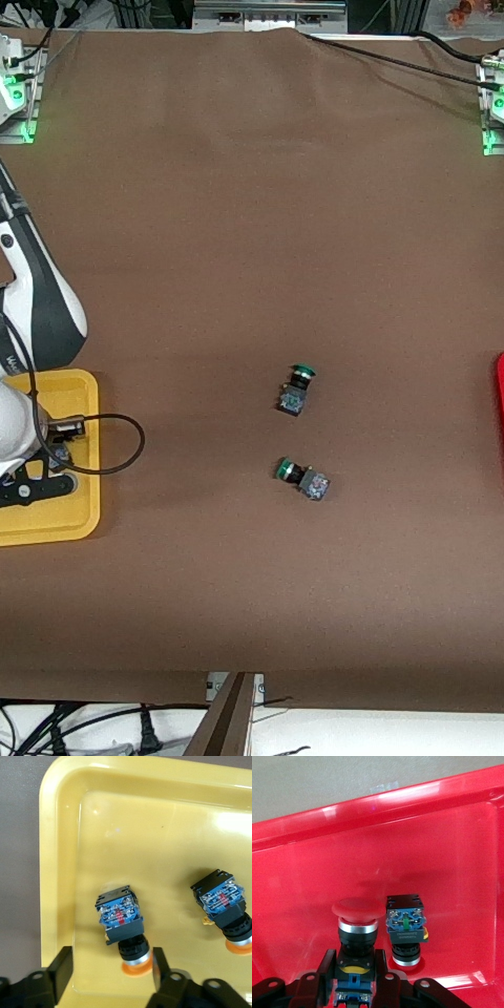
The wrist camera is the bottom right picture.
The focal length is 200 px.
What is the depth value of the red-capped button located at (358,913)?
13.9cm
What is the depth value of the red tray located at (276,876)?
20.1cm
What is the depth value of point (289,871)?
19.8cm
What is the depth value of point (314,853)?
19.2cm
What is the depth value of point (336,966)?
13.4cm
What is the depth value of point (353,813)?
15.8cm
